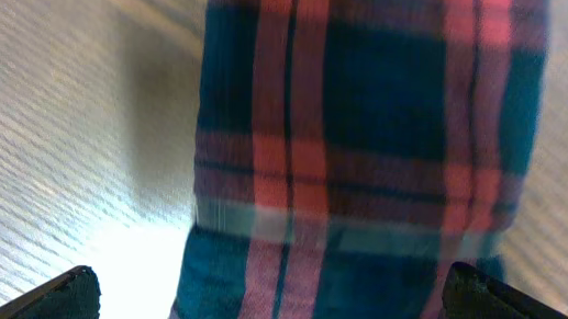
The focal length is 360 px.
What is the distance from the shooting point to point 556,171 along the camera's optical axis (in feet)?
0.77

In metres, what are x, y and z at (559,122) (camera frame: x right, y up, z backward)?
(0.172, 0.023, -0.232)

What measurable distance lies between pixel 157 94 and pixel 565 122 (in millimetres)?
247

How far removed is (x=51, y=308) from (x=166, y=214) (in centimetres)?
10.2

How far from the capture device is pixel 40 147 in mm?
163

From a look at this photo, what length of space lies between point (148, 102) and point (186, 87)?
0.79 inches

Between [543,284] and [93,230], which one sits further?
[543,284]

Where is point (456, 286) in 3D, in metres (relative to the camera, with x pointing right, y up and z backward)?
(0.041, -0.030, -0.087)

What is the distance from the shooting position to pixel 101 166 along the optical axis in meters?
0.17

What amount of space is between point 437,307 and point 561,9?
0.654 ft

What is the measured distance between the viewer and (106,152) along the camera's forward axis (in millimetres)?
170

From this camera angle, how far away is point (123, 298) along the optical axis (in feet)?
0.57

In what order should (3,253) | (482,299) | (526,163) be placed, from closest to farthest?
(482,299) < (3,253) < (526,163)

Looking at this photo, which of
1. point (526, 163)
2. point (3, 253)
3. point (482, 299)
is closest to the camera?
point (482, 299)

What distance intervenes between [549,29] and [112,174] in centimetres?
26.9

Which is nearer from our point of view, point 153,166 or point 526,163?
point 153,166

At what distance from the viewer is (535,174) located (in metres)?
0.23

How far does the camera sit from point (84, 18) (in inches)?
6.49

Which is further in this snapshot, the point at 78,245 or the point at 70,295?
the point at 78,245

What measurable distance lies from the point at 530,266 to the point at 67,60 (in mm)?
291

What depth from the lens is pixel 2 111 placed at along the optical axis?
159mm

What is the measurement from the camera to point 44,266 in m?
0.17

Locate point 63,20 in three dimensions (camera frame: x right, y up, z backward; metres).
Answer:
(-0.106, 0.067, -0.163)
